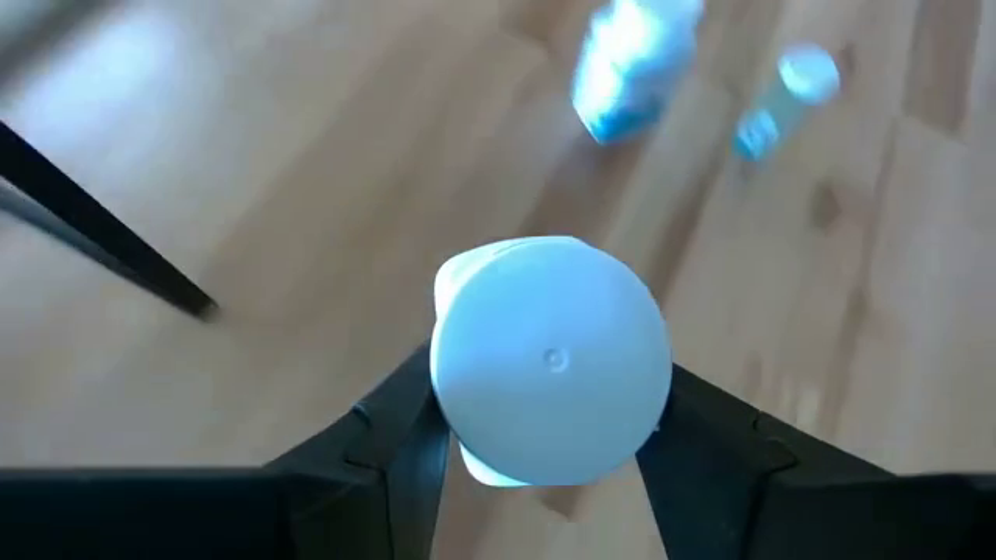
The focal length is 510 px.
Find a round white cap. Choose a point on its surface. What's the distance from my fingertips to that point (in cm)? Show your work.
Where the fingertips would meet: at (548, 372), depth ~ 11.0 cm
Round white cap: at (551, 344), depth ~ 8.0 cm
Forward = object depth - fingertip depth = 8.0 - 11.0 = -3.0 cm
Right of the fingertips ~ -0.2 cm
Down from the fingertips ~ -1.0 cm
Distance = sqrt(forward**2 + right**2 + down**2) = sqrt((-3.0)**2 + (-0.2)**2 + (-1.0)**2) = 3.2 cm
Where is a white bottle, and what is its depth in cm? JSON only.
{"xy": [638, 52], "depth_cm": 24.1}
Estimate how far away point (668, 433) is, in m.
0.08
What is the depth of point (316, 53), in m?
0.31
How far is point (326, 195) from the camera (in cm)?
27.5
